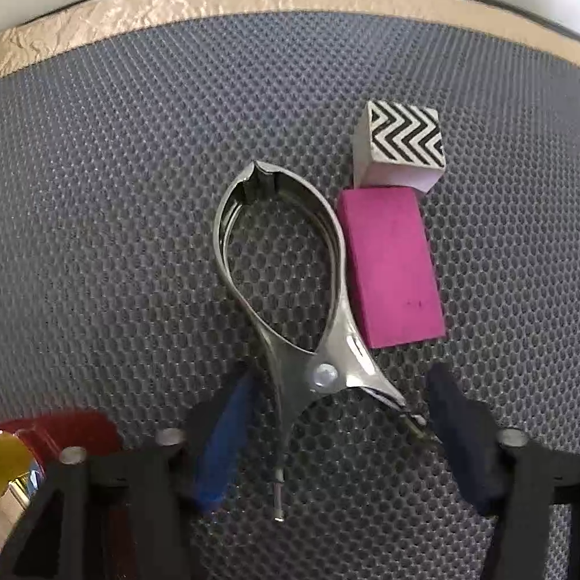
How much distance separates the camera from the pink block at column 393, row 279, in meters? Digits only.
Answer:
0.128
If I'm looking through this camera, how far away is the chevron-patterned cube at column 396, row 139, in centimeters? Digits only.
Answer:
13.1
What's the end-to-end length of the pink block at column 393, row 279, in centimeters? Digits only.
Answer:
6.1
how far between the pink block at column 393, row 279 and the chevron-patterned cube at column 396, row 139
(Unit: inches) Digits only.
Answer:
2.2
